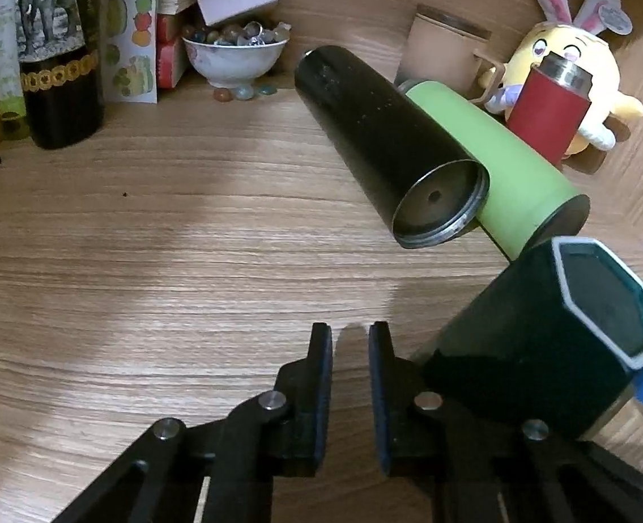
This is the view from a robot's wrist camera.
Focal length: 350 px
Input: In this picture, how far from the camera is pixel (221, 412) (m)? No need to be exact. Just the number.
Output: 0.12
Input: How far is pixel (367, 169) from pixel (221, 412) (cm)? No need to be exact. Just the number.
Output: 14
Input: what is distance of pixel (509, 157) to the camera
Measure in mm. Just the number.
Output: 187
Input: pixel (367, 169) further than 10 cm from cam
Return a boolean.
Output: True
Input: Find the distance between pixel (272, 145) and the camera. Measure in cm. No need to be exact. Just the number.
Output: 25
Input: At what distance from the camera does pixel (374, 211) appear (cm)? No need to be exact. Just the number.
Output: 21
